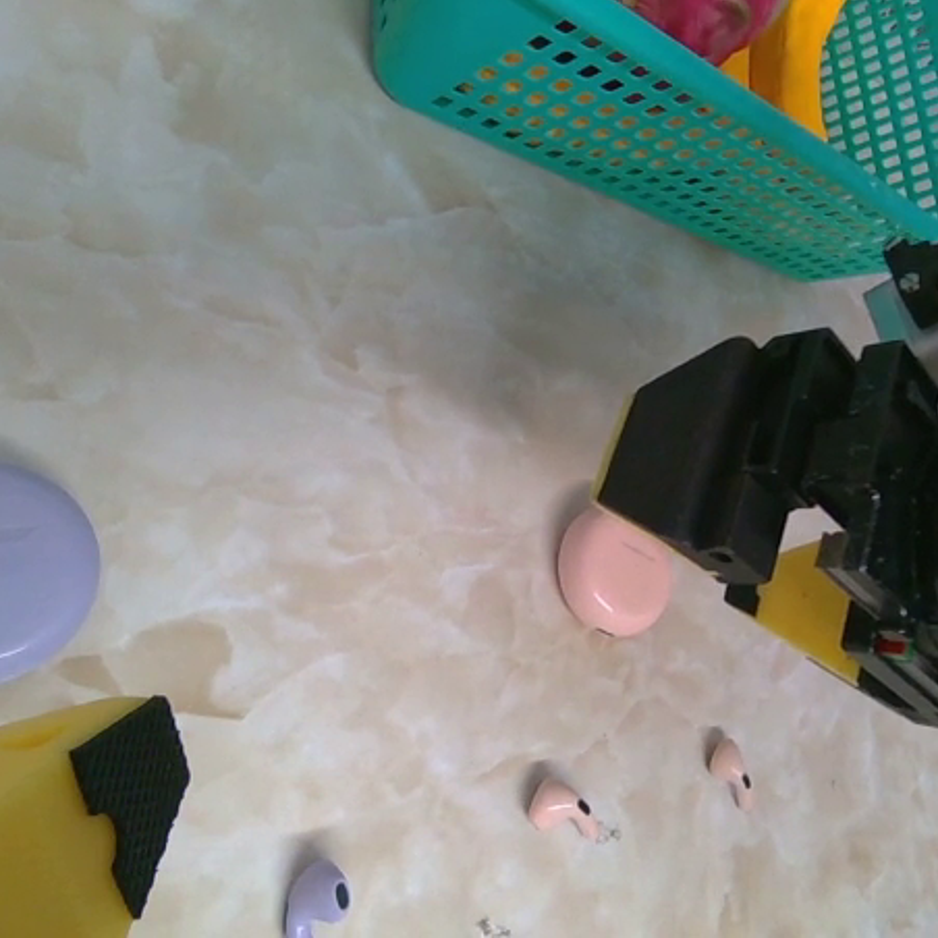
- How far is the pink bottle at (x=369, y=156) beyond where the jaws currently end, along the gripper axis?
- I'd need a view that shows the pink bottle, and this one doesn't.
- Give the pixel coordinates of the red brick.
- This photo doesn't show any red brick.
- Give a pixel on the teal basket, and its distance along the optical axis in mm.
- (x=611, y=108), 288mm
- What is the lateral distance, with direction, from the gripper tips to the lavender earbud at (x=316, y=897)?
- 68mm left
